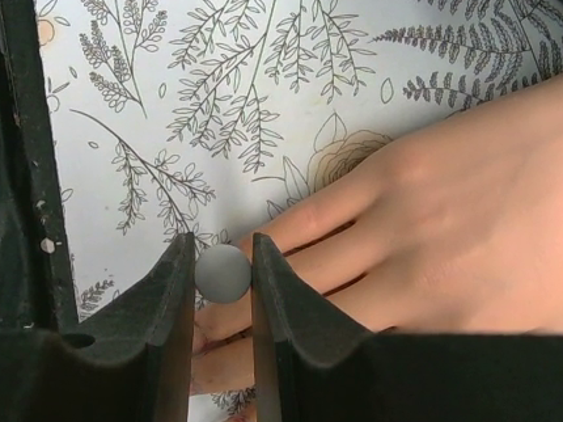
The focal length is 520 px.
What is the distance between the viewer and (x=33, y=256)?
194mm

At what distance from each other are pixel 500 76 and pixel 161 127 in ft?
0.416

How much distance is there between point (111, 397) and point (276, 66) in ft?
0.531

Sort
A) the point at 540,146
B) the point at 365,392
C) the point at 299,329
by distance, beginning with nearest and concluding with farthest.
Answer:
the point at 365,392
the point at 299,329
the point at 540,146

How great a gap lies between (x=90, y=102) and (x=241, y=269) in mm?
103

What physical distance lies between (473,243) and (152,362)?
0.122m

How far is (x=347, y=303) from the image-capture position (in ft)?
0.546

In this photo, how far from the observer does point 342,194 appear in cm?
17.3

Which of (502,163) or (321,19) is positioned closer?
(502,163)

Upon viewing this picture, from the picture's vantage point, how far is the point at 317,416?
0.050 m

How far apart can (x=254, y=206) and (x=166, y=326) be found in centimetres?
11.2

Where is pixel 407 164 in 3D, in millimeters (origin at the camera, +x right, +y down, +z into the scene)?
(39, -15, 166)

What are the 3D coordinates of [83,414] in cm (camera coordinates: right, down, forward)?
(-1.6, 1.7, 4.2)

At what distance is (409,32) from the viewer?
0.635ft

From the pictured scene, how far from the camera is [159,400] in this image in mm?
60

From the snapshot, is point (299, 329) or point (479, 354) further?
point (299, 329)

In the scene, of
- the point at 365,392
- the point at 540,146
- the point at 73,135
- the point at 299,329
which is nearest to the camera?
the point at 365,392

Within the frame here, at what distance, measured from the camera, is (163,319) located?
3.33 inches

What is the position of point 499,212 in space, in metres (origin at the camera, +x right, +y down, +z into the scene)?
(0.064, 0.000, 0.159)

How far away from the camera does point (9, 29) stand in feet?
0.636

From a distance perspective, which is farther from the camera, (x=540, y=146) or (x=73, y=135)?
(x=73, y=135)

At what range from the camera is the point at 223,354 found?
174mm

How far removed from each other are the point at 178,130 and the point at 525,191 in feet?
0.385
